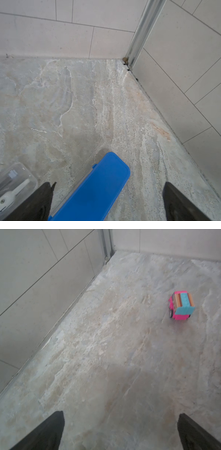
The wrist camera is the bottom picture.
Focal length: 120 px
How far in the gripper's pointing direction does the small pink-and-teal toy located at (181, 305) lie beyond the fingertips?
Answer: 124 mm
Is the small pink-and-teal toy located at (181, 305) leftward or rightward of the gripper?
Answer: Right
